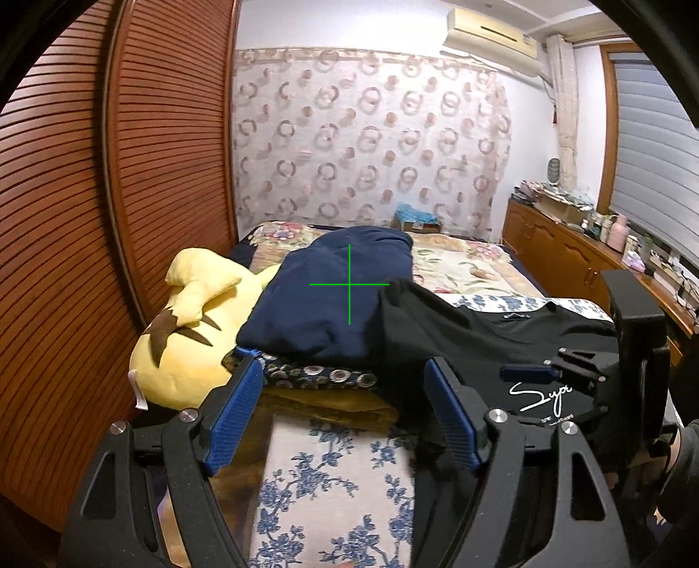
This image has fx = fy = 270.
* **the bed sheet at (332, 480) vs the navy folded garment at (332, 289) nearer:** The bed sheet.
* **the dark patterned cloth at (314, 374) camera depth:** 21.3 centimetres.
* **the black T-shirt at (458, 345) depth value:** 29.9 centimetres.
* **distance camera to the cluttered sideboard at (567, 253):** 127.6 centimetres.
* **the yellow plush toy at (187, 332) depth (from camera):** 40.5 centimetres.
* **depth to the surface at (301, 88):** 149.9 centimetres.
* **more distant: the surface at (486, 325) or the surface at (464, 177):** The surface at (464, 177).
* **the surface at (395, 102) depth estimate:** 158.1 centimetres.
